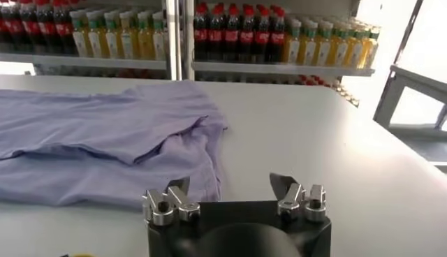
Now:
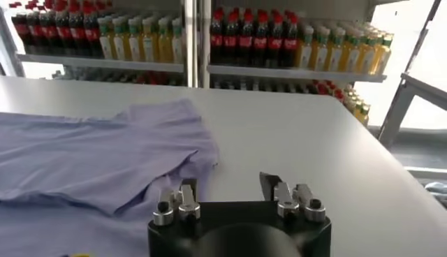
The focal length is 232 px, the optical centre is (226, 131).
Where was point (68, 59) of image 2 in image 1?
[39, 57]
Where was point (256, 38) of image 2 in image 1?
[242, 31]
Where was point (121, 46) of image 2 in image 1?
[97, 42]
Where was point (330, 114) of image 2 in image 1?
[328, 104]
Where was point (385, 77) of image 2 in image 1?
[373, 71]
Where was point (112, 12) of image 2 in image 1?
[85, 7]
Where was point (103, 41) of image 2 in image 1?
[77, 37]
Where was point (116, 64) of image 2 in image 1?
[92, 62]
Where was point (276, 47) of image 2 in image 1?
[263, 41]
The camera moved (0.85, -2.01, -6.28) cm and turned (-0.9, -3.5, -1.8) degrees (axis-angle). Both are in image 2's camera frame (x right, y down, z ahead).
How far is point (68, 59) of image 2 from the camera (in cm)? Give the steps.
Match in image 1: (39, 57)
Lens distortion: small
Corrected for the turn = (39, 57) rotated by (0.9, 3.5, 1.8) degrees = (63, 51)
Disparity in y = 51 - 59 = -8 px, too small to triangulate
Depth: about 117.5 cm
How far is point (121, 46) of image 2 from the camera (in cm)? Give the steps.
Match in image 1: (97, 42)
Lens distortion: small
Corrected for the turn = (97, 42) rotated by (0.9, 3.5, 1.8) degrees = (117, 37)
Disparity in y = 37 - 46 = -9 px, too small to triangulate
Depth: about 114.3 cm
